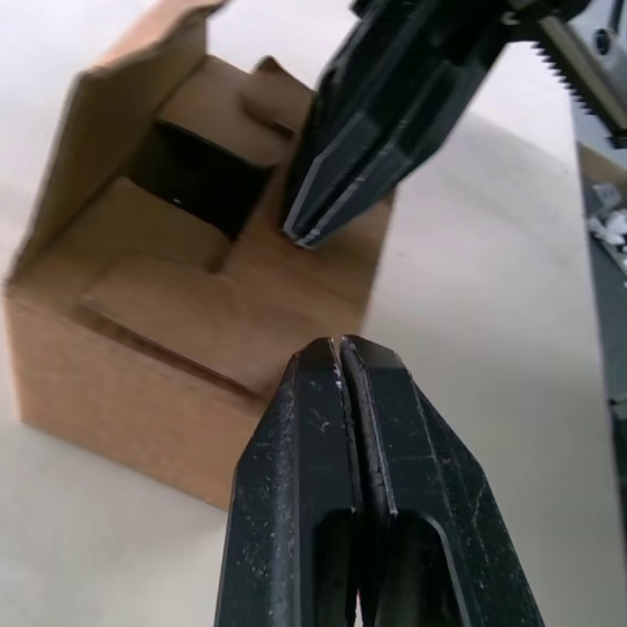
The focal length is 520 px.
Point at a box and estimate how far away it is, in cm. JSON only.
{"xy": [162, 303], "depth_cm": 10.2}
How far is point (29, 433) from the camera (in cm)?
13.4
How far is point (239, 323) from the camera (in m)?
0.106
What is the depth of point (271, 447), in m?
0.066
